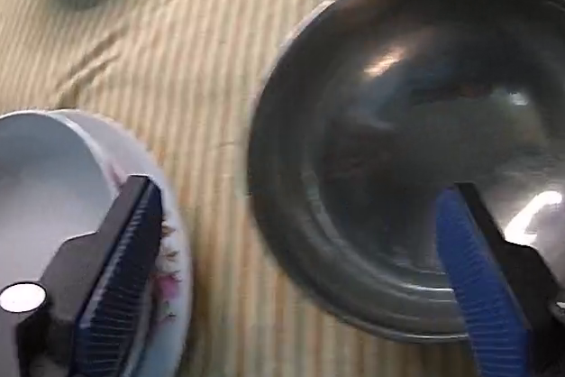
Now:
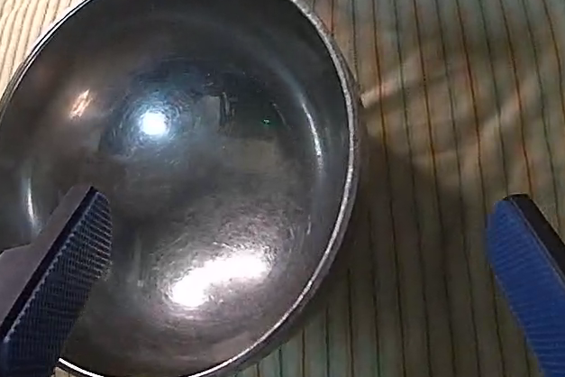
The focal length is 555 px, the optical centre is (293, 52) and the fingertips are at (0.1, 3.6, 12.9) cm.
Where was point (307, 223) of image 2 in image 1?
out of view
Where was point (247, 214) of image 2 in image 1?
[511, 189]
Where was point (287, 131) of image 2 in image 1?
[547, 117]
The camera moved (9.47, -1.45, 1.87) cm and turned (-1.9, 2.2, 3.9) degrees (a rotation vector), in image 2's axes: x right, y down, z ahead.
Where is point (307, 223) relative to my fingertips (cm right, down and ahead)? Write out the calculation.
Match in image 1: out of view, so can't triangulate
Depth by eye ≈ 17.1 cm
Right of the camera ≈ 0.4 cm
Down from the camera ≈ 5.5 cm
Offset = (right, down, depth) - fingertips = (0.4, 5.5, 17.1) - (0.1, 3.6, 12.9) = (0.3, 1.9, 4.2) cm
Between the fingers? no
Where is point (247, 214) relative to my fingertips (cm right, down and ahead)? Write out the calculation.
Match in image 1: (511, 189)
Lens distortion: too large to triangulate
Depth by eye ≈ 18.3 cm
Right of the camera ≈ -1.6 cm
Down from the camera ≈ 5.5 cm
Offset = (right, down, depth) - fingertips = (-1.6, 5.5, 18.3) - (0.1, 3.6, 12.9) = (-1.7, 1.9, 5.4) cm
Between the fingers? no
